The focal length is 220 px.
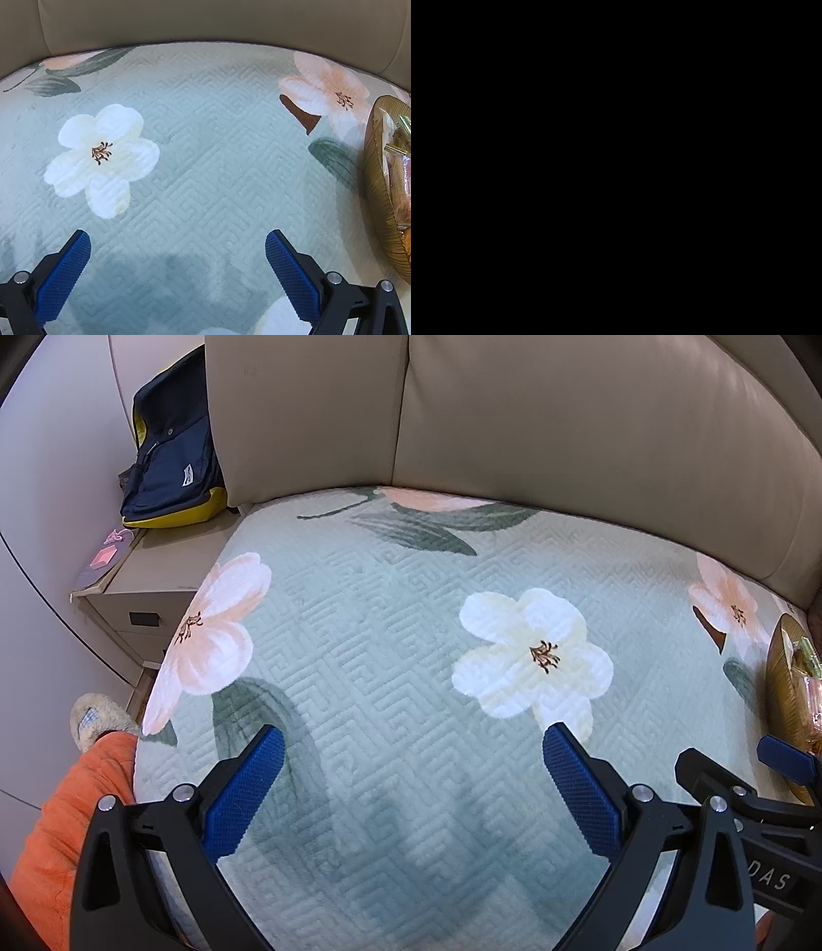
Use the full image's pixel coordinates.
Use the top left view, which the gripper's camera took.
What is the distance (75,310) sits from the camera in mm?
140

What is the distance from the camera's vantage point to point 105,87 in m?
0.257

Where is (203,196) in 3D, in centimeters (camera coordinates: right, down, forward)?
(-0.2, 2.7, 20.3)

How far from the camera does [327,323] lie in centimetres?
4.8

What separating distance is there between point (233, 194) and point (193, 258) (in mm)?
69

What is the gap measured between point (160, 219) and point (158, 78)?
18.2cm

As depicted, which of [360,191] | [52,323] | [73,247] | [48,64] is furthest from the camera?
[48,64]

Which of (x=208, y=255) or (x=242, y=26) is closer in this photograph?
(x=208, y=255)

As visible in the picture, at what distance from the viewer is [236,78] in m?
0.278

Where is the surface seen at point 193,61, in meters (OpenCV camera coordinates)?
(-0.014, -0.148, 0.282)

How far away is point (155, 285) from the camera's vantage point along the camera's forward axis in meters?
0.163

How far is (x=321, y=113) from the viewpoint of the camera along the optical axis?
269 mm

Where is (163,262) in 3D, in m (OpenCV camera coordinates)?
(-0.034, 0.081, 0.173)

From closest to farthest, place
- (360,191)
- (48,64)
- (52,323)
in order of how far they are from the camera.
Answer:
(52,323), (360,191), (48,64)

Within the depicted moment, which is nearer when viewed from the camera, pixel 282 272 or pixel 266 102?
pixel 282 272

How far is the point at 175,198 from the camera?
0.658 ft

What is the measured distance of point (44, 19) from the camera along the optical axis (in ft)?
0.695

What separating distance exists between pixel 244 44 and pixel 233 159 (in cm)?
20.0

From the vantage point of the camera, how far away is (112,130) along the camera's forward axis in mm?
228

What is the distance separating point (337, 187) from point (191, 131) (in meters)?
0.180

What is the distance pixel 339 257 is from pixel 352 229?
0.037 meters

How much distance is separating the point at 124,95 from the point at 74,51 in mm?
157

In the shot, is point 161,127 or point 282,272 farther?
point 161,127
